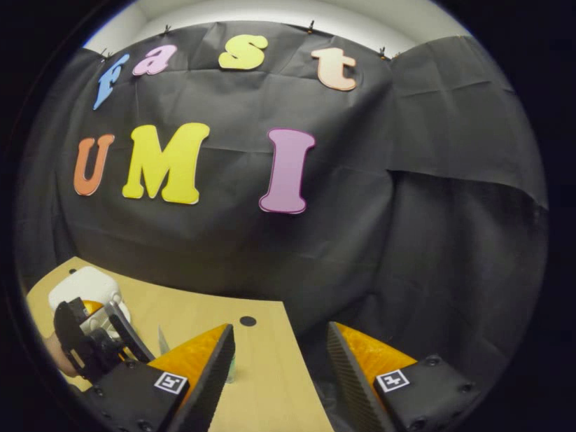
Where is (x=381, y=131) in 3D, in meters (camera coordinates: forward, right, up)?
(0.808, 0.395, 0.410)

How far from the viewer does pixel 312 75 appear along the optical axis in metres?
0.71

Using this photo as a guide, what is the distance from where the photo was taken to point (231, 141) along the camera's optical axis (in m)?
0.67

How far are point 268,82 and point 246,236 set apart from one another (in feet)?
2.16

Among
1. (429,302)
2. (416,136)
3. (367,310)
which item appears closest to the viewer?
(429,302)

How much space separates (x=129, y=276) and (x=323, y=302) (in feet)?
2.67

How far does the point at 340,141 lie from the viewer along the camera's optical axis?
753 mm

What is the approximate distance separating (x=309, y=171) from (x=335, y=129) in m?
0.21

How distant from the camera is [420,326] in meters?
0.61

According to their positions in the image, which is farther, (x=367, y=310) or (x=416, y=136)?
(x=367, y=310)

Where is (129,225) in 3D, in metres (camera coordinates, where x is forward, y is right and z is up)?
(0.655, -0.582, -0.032)

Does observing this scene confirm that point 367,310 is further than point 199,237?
Yes

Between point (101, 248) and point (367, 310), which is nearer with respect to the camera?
point (101, 248)

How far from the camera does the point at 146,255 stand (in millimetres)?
681

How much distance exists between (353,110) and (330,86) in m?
0.15

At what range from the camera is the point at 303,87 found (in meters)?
0.71

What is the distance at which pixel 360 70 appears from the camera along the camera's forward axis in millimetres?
740

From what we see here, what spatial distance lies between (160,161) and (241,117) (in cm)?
32.5

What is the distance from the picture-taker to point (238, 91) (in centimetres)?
67.7

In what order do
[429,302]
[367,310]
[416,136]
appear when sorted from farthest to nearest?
[367,310]
[416,136]
[429,302]

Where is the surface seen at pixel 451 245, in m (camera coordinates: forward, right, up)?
(0.584, 0.548, -0.102)

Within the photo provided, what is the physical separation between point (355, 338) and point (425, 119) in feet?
2.97

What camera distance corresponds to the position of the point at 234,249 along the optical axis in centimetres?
72.2
